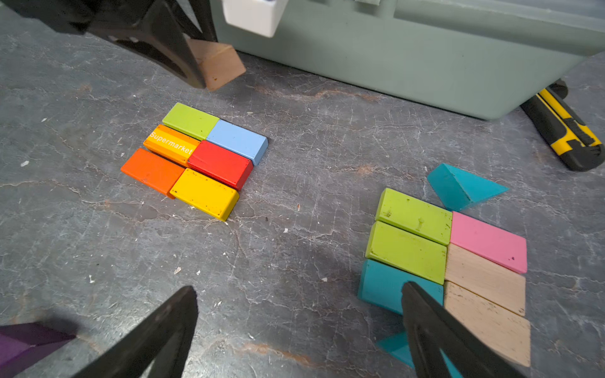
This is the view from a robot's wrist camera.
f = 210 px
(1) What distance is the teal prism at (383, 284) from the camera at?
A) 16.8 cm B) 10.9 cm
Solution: A
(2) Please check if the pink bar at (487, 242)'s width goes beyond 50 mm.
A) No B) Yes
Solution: A
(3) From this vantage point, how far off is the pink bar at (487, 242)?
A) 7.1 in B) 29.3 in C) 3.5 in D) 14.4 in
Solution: A
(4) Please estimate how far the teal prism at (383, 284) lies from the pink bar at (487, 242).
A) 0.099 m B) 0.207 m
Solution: A
